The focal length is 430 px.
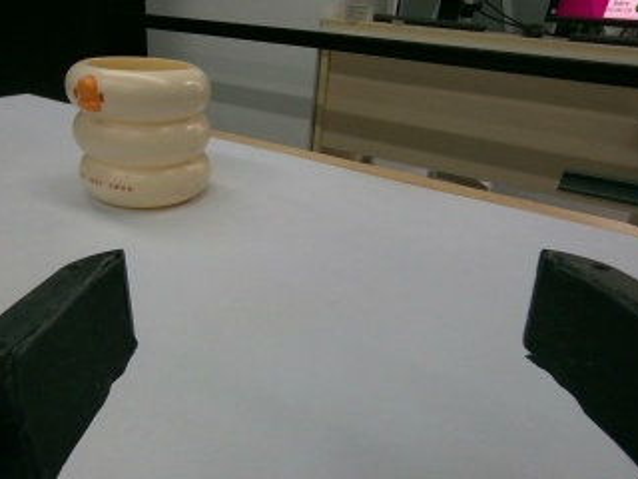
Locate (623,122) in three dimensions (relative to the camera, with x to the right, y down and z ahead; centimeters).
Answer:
(81.1, -31.2, 120.9)

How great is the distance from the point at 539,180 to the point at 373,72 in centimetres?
60.9

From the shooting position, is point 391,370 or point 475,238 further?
point 475,238

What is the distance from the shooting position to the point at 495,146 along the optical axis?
4.470 feet

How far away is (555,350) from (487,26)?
1.78 metres

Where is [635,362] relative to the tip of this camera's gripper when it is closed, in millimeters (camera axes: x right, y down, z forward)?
(50, 11, -39)

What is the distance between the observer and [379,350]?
0.715 feet

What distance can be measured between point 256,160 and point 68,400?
0.40 meters

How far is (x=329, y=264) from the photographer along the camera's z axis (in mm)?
286

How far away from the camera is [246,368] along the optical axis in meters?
0.20

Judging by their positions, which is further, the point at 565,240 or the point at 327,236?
the point at 565,240

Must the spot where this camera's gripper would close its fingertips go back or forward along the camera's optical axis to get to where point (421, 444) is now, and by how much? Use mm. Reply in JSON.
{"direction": "forward", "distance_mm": 60}

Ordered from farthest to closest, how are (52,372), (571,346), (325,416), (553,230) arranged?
1. (553,230)
2. (325,416)
3. (571,346)
4. (52,372)

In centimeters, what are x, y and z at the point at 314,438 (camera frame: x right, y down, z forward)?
(-0.2, 7.8, 16.9)

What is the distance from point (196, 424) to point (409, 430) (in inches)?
3.38

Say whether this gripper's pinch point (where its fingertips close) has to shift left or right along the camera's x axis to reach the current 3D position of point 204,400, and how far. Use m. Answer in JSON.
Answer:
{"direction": "left", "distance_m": 0.049}

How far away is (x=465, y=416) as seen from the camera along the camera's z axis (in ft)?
0.62

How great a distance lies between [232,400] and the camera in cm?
17.9

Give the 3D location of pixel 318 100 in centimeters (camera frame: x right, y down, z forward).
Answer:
(-0.5, -48.2, 150.6)

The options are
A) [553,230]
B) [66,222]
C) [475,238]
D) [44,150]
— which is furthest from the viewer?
[44,150]

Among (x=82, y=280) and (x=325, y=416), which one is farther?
(x=325, y=416)

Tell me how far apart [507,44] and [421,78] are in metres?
0.26

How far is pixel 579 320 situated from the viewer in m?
0.08

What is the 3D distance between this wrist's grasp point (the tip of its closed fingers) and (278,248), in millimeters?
185

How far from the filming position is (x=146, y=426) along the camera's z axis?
0.534 ft

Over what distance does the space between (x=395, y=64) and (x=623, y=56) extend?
0.58 m

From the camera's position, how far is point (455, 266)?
0.30 metres
